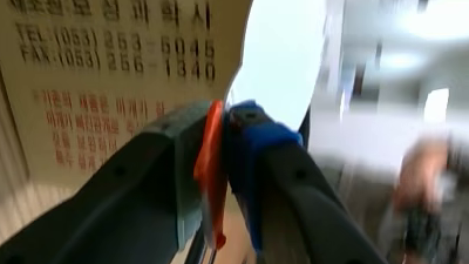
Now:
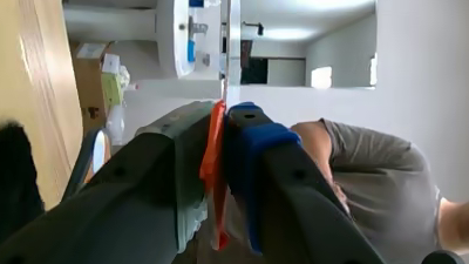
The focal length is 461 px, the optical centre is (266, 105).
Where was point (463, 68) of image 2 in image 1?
out of view
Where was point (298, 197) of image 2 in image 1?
on the gripper
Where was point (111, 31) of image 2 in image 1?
hidden
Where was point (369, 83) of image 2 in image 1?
out of view
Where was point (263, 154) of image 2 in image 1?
on the gripper
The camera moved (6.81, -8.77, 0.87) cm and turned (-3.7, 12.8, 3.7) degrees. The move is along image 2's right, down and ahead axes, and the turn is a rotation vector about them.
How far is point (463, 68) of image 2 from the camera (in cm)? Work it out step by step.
In image 1: out of view, so can't triangulate
Depth by eye ~ 253.5 cm
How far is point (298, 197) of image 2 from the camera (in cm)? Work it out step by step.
In image 1: it moves with the camera, so can't triangulate
Depth by eye ~ 8.2 cm
